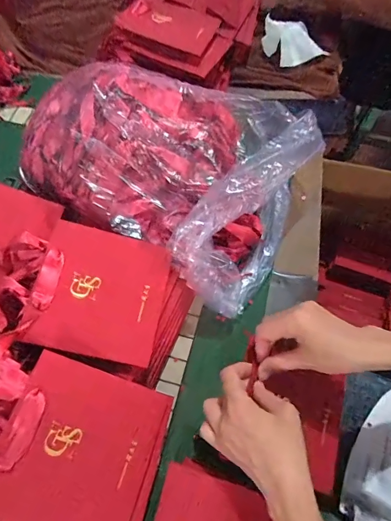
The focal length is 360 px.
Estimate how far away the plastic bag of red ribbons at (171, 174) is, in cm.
50.5
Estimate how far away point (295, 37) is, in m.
0.69
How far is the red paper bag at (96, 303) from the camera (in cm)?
40.3
